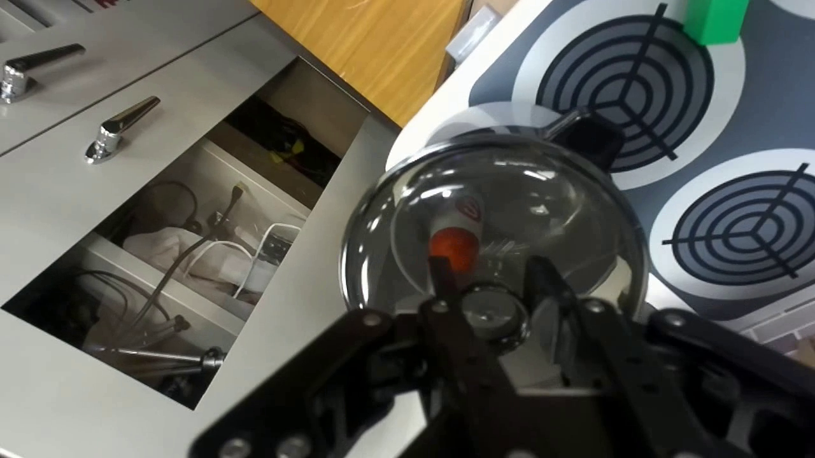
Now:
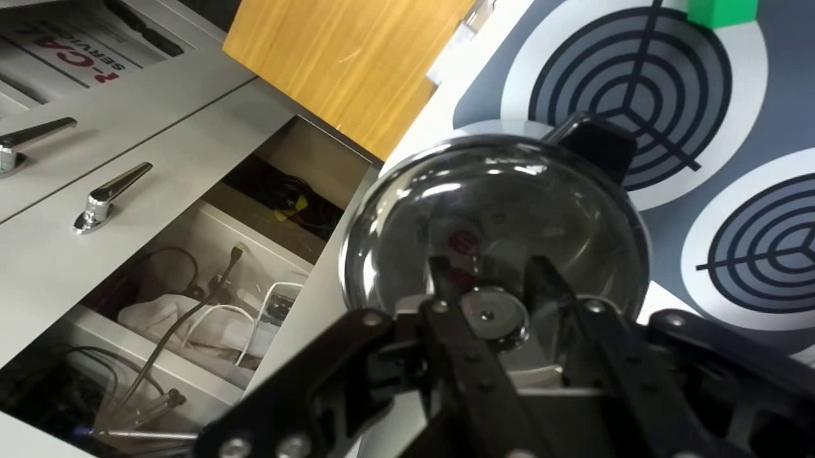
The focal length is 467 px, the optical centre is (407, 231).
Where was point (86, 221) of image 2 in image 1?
[96, 150]
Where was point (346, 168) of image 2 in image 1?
[343, 114]
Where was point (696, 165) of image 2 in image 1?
[673, 155]
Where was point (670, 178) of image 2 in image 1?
[650, 164]
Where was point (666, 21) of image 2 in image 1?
[665, 30]
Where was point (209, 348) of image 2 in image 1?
[207, 281]
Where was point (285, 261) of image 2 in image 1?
[283, 203]
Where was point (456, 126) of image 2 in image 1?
[471, 103]
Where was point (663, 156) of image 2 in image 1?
[647, 145]
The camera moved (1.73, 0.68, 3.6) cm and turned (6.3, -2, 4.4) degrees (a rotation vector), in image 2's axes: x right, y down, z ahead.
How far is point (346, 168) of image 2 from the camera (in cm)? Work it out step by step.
Same point in image 1: (343, 114)
Lens distortion: small
Without the rotation = (343, 114) rotated by (-6.3, 2, -4.4) degrees = (354, 172)
Disparity in x = 354 - 346 = 8 px, too small to triangulate
Depth by eye ≈ 107.2 cm
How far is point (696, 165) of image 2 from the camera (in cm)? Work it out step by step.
Same point in image 1: (673, 155)
Lens distortion: small
Without the rotation = (673, 155) rotated by (-6.3, 2, -4.4) degrees = (686, 185)
Disparity in y = 185 - 165 = 20 px
Pixels from centre = 185 - 231 = -46 px
Depth = (focal length × move down - pixels from centre × move ahead) / disparity = (467 × 0.68 - (-46) × 3.6) / 20 = (317.56 - (-165.6)) / 20 = 483.16 / 20 = 24.2 cm
